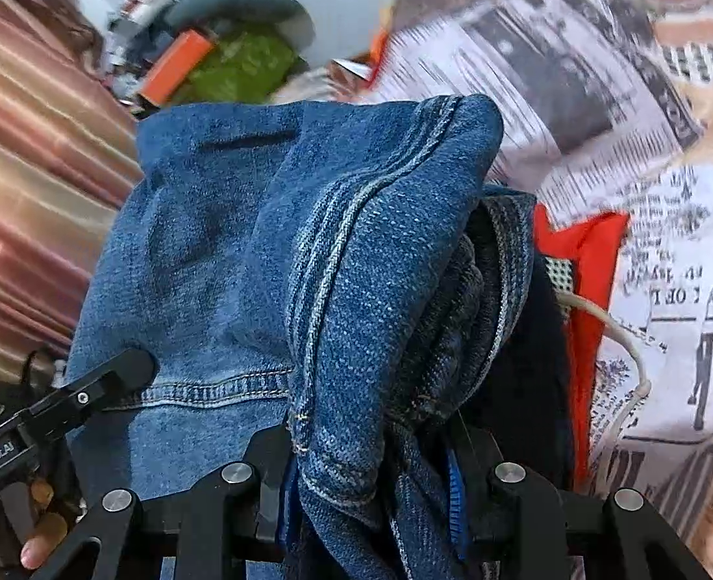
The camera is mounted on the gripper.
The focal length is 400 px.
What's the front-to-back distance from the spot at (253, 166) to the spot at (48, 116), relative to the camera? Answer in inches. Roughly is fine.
36 inches
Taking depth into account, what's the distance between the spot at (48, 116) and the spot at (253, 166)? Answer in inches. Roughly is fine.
62 inches
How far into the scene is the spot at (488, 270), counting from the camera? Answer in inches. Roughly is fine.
4 inches
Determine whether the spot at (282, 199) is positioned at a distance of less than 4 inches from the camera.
no
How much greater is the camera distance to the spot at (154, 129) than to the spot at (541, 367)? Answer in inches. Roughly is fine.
2 inches
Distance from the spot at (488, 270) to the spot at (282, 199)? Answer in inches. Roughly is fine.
3 inches
